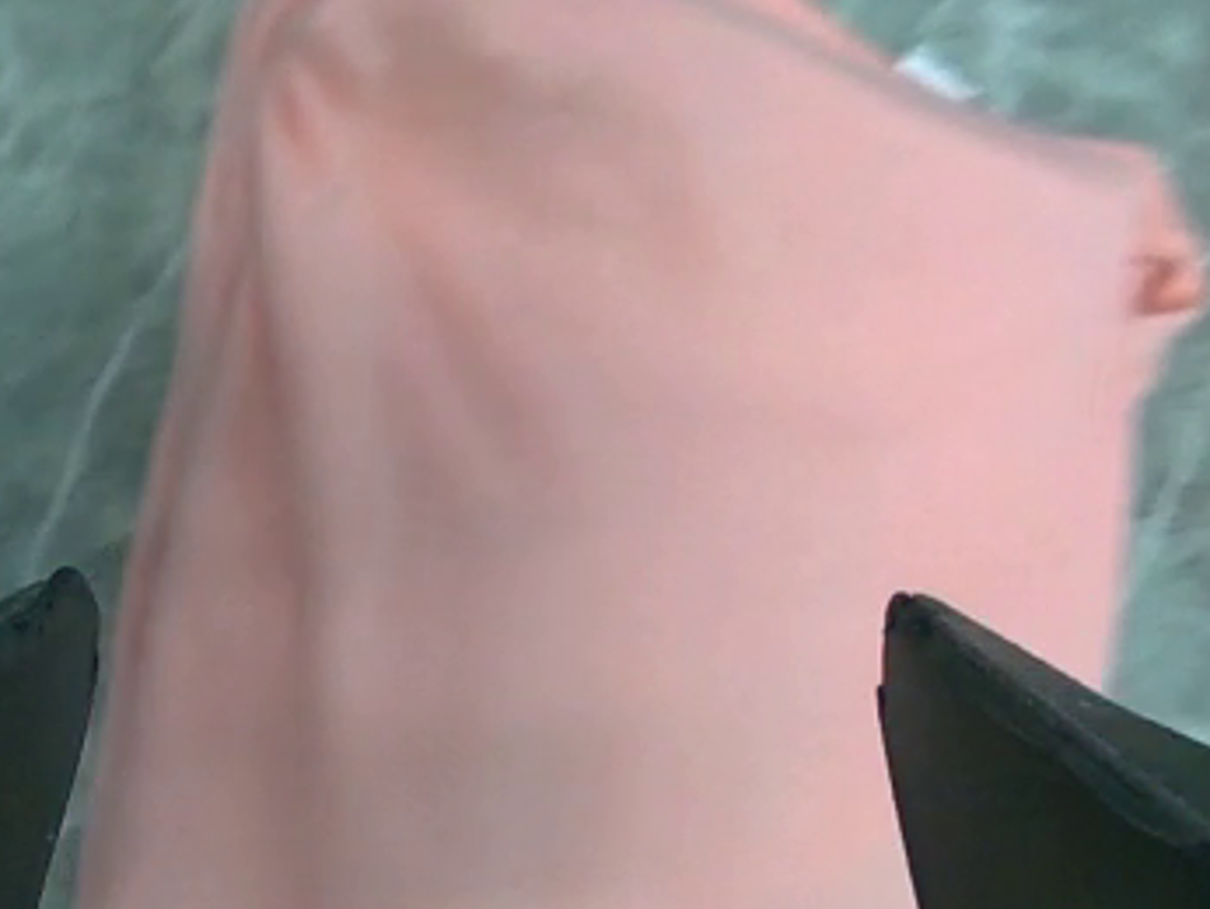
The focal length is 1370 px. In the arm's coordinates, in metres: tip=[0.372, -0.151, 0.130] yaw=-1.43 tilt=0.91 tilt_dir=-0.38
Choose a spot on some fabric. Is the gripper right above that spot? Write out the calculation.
Fabric: at (631, 333)
Spot straight below the gripper: (203, 500)
Error right in the picture ~ 0.083 m
Error up in the picture ~ 0.027 m
Picture right, in the arm's axes = (cos(yaw), sin(yaw)) = (cos(-1.43), sin(-1.43)) = (0.140, -0.990)
Picture up, in the arm's axes = (-sin(yaw), cos(yaw)) = (0.990, 0.140)
Move = error right * picture right + error up * picture up = 0.083 * (0.140, -0.990) + 0.027 * (0.990, 0.140) = (0.038, -0.078) m
New position = tip + move = (0.372, -0.151) + (0.038, -0.078) = (0.410, -0.229) m
Distance to move = sqrt(0.038**2 + (-0.078)**2) = 0.087 m
Lined up (within 0.02 m)? 0.087 >= 0.02, so no
